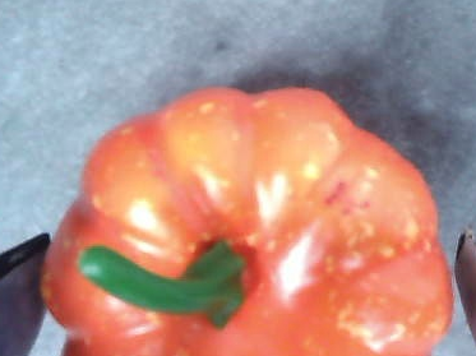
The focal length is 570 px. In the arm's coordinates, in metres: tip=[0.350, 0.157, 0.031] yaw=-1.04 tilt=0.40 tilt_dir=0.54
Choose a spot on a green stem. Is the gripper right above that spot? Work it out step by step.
Green stem: pixel (163, 283)
Where the gripper would land: (257, 249)
Gap right in the image ≈ -0.015 m
Gap up in the image ≈ 0.003 m
Image right, in the arm's axes = (cos(yaw), sin(yaw)) = (cos(-1.04), sin(-1.04)) = (0.506, -0.862)
Image up, in the arm's axes = (-sin(yaw), cos(yaw)) = (0.862, 0.506)
Move = gap right × image right + gap up × image up = -0.015 × (0.506, -0.862) + 0.003 × (0.862, 0.506) = (-0.005, 0.014) m
Goal = tip + move = (0.350, 0.157) + (-0.005, 0.014) = (0.345, 0.171) m
Distance to move = √((-0.005)² + 0.014²) = 0.015 m
Lined up (within 0.02 m)? 0.015 < 0.02, so yes
